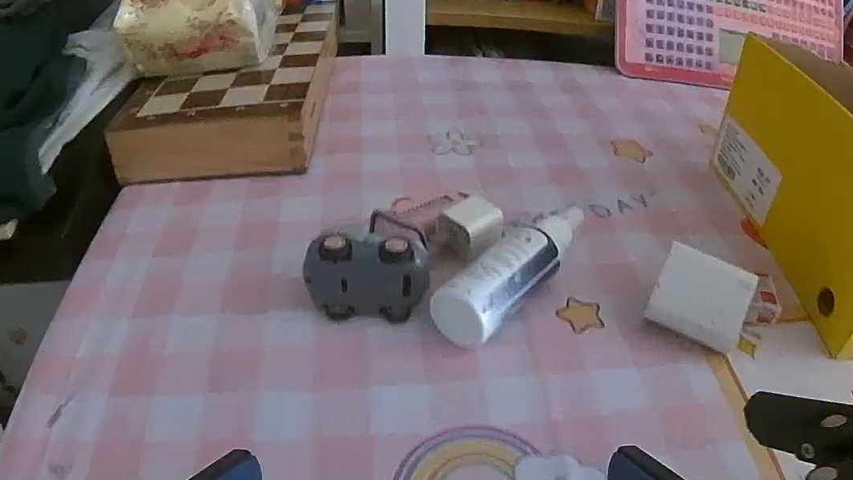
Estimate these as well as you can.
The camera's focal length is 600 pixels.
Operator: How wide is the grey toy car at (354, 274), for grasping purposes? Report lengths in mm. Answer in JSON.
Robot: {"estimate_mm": 42}
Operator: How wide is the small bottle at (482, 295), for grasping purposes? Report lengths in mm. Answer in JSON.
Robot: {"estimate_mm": 29}
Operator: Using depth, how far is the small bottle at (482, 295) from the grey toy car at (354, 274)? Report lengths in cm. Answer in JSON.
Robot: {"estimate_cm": 6.3}
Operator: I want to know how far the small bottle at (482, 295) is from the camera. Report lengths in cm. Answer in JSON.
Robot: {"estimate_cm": 27.6}
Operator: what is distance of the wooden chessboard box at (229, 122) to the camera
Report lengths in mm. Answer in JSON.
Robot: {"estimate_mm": 370}
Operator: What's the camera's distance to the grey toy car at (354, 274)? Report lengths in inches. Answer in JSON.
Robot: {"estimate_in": 11.3}
